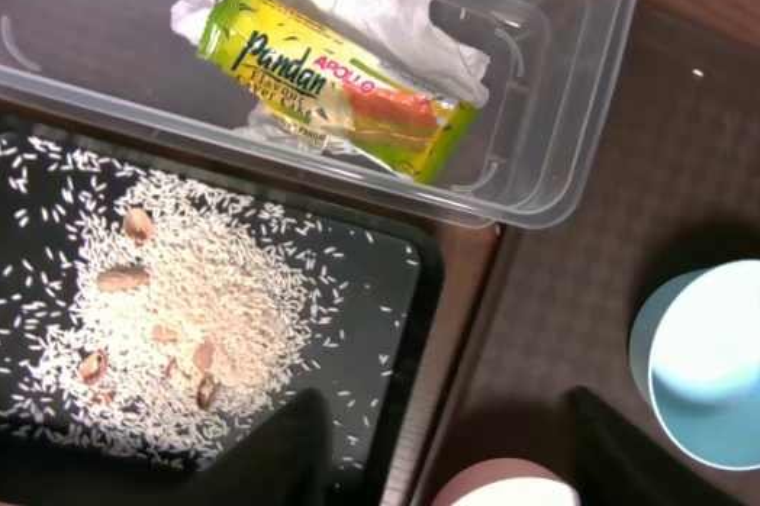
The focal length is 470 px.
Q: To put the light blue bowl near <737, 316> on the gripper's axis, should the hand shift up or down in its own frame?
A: down
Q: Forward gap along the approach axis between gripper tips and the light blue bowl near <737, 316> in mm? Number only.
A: 188
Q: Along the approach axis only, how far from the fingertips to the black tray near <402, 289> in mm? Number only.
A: 178
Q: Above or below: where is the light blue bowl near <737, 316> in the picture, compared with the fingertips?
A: Above.
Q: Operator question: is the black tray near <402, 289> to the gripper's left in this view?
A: Yes.
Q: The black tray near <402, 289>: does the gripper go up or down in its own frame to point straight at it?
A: down
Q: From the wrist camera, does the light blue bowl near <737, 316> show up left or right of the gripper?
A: right
